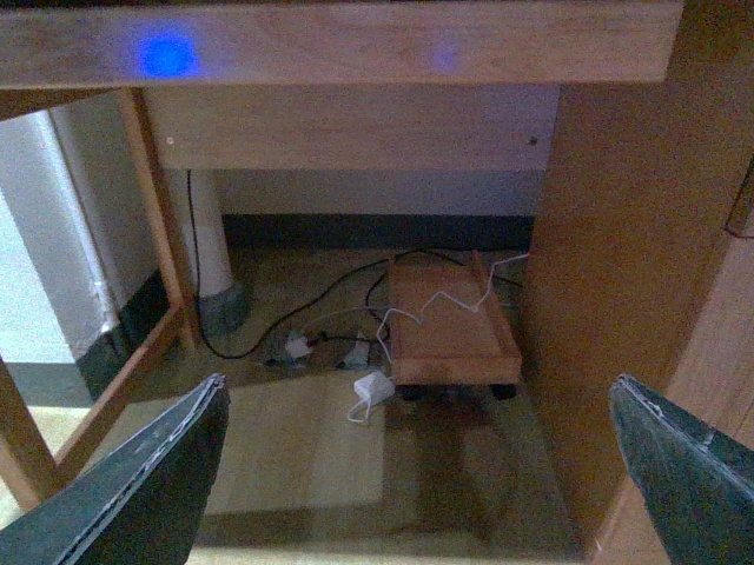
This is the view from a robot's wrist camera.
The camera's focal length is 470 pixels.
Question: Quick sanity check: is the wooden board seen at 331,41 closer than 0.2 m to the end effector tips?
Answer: No.

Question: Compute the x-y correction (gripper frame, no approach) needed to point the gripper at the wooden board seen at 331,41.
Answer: 0.036 m to the left, 0.058 m up.

